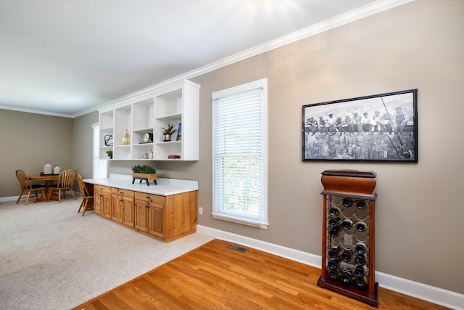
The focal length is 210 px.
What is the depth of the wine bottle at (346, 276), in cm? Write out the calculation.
Opposite edges: (347, 269), (346, 284)
True span ≈ 13.7 cm
Span in the image = √((347 - 346)² + (284 - 269)²) = 15 px
Depth = focal length × true span / span in the image = 210 × 13.7 / 15 = 191.8 cm
